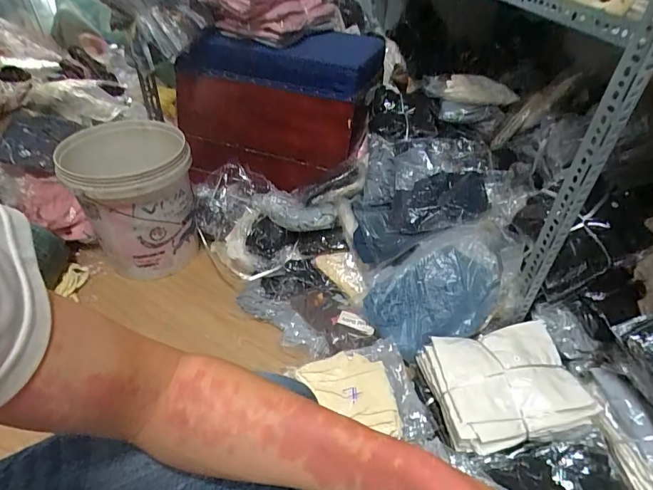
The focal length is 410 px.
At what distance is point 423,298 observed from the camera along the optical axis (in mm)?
933

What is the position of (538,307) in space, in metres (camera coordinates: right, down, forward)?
(0.461, 0.136, 0.891)

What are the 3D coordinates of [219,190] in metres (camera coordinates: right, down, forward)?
(-0.314, -0.160, 1.206)

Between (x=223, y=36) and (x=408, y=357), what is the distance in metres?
1.021

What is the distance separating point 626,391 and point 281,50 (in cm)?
110.2

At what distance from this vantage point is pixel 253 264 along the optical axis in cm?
112.7

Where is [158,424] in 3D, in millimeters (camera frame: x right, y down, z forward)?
(-135, 144, 330)

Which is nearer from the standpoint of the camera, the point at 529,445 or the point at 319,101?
the point at 529,445

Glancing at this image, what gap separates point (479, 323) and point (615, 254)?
30.5 centimetres

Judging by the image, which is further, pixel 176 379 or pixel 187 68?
pixel 187 68

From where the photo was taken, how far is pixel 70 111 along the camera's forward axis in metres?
1.337

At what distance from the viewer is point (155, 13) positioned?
1114 mm

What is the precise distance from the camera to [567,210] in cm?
76.8

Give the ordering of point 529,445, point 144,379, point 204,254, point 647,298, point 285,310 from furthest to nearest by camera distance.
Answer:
point 204,254, point 285,310, point 647,298, point 529,445, point 144,379

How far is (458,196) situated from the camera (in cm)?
96.1

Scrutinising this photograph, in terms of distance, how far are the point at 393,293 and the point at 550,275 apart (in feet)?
1.079

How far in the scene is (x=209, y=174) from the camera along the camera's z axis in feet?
4.281

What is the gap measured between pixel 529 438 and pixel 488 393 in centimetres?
9.9

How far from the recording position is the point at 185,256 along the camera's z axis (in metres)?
1.196

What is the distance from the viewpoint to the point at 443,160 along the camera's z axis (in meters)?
1.137

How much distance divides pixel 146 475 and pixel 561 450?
0.690 metres

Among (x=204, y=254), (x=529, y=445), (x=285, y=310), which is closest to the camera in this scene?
(x=529, y=445)

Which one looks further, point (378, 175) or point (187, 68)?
point (187, 68)
